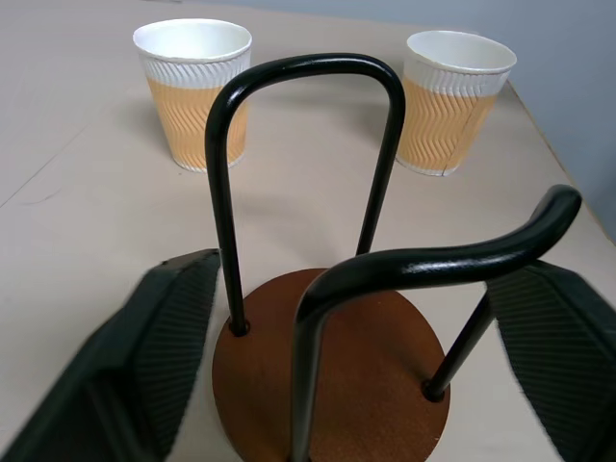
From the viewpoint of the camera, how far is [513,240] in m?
0.063

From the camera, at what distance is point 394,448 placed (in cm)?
14.7

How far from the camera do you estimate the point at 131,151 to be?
287mm

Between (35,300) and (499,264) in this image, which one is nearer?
(499,264)

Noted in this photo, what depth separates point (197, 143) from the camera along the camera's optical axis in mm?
256

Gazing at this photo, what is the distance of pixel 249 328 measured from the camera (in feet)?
0.593

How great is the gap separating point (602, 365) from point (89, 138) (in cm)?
33.6

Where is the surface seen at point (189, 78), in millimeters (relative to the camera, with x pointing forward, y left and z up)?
(224, 71, 92)

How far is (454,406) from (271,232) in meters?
0.136

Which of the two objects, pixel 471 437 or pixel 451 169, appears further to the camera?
pixel 451 169

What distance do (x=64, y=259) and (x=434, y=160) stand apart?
0.816 feet

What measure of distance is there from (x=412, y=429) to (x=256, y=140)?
0.235 m

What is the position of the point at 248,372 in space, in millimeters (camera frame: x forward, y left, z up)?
(165, 26, -61)

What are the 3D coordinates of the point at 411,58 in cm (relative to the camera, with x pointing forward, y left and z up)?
(24.3, -6.6, 11.3)

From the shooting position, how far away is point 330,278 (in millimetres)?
70

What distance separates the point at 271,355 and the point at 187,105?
161 millimetres

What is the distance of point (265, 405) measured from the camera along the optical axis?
0.512ft

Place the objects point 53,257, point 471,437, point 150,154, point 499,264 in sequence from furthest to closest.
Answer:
point 150,154 → point 53,257 → point 471,437 → point 499,264

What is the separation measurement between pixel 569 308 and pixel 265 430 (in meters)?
0.122

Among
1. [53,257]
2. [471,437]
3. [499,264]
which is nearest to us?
[499,264]

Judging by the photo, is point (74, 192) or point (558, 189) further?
point (74, 192)

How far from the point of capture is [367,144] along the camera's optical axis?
31.2 cm

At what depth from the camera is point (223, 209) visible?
118 mm
